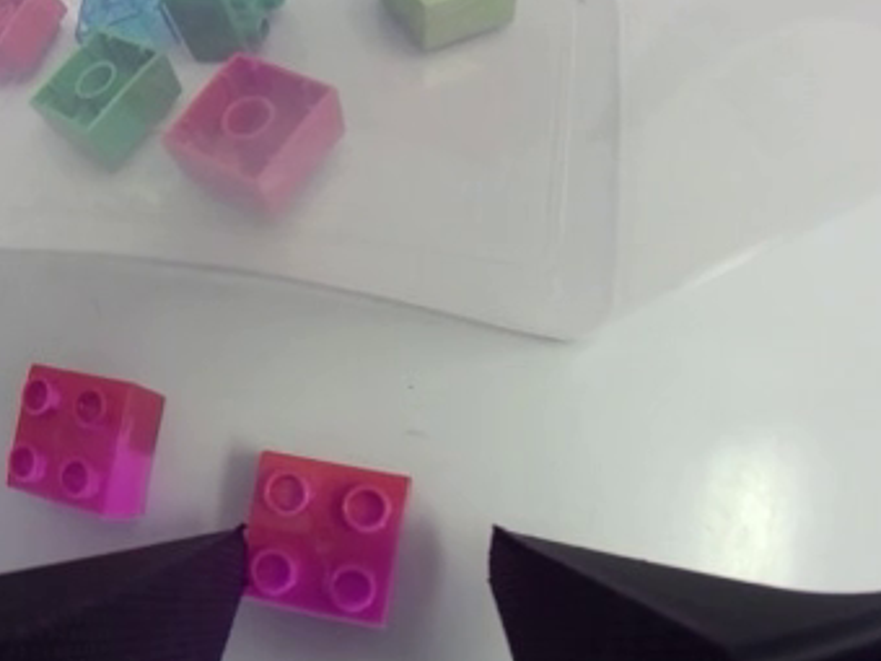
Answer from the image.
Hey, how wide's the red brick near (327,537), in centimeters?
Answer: Roughly 3.1 cm.
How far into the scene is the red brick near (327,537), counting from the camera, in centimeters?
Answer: Roughly 11.5 cm.
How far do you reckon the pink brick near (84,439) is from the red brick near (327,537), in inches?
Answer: Roughly 2.4 in.
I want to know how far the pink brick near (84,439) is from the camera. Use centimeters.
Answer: Roughly 12.3 cm.
